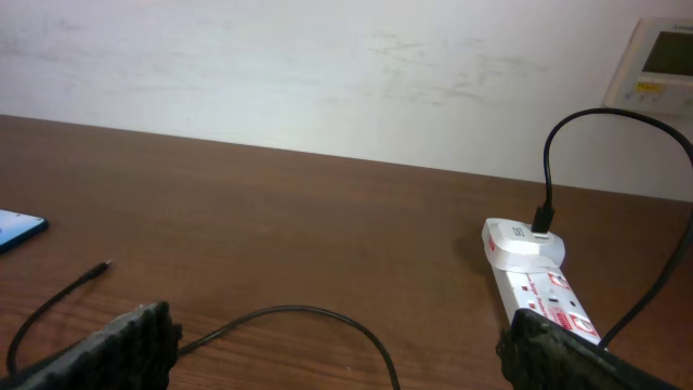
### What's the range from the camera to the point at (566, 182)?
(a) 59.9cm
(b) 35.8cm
a

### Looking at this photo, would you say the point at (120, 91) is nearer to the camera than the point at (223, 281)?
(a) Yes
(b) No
b

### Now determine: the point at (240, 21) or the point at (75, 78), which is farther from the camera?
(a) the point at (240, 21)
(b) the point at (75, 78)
b

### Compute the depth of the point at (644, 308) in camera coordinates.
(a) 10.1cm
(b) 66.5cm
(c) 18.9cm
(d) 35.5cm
d

